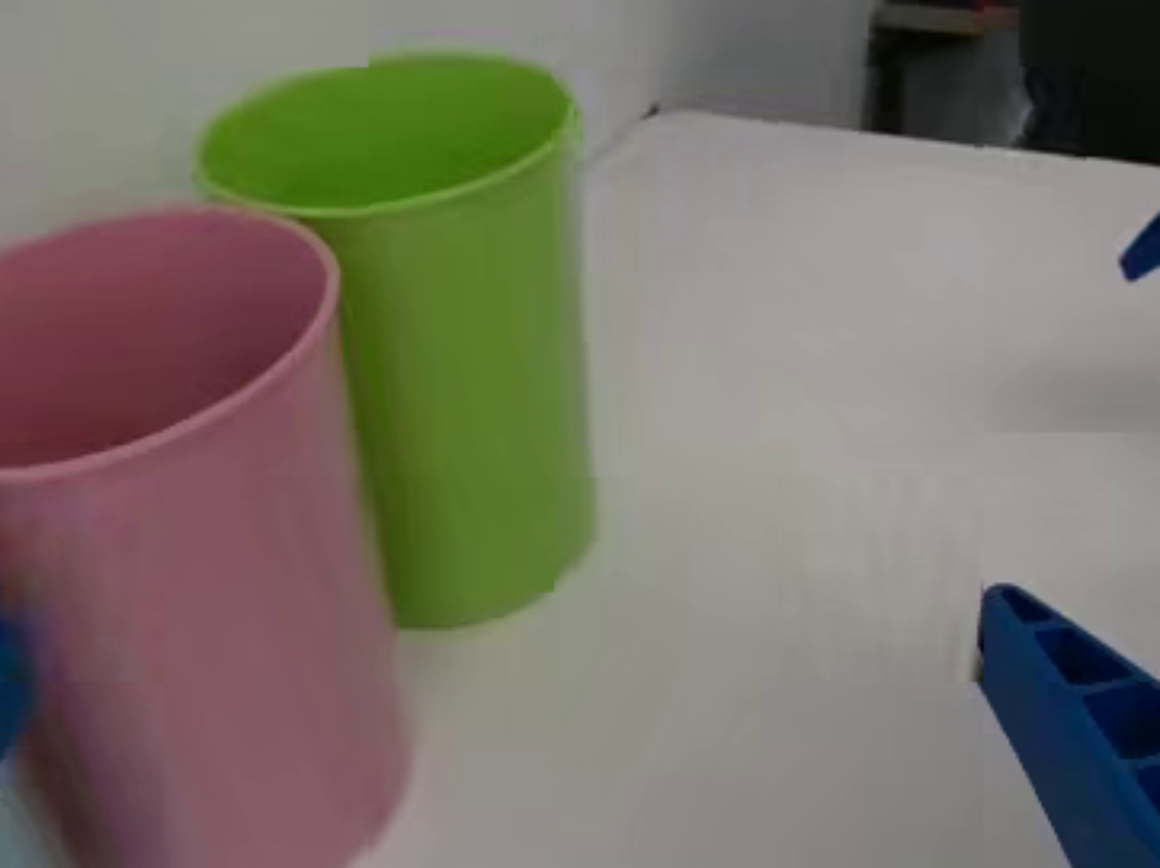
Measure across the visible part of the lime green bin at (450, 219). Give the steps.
Real span ~ 25.4 cm
Opposite edges: (354, 68), (576, 558)
Apparent span = sqrt((576 - 354)**2 + (558 - 68)**2) = 538 px
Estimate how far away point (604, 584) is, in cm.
58.7
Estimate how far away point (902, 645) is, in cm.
53.1
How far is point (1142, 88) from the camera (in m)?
1.02
